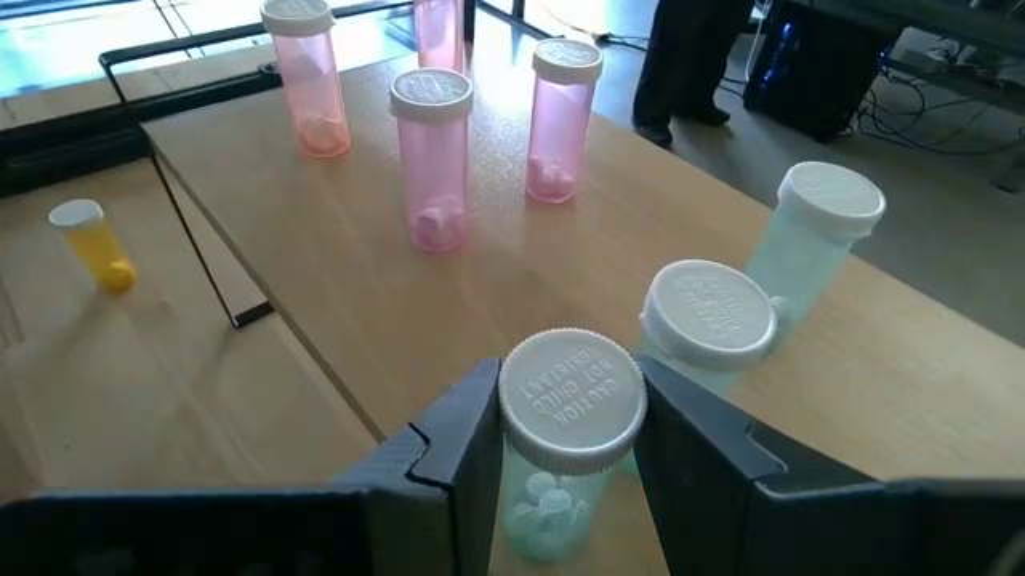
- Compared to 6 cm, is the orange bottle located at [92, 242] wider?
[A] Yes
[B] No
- B
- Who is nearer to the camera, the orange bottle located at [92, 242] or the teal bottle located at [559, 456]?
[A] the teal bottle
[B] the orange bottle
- A
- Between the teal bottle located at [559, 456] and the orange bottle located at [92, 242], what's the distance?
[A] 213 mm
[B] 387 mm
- B
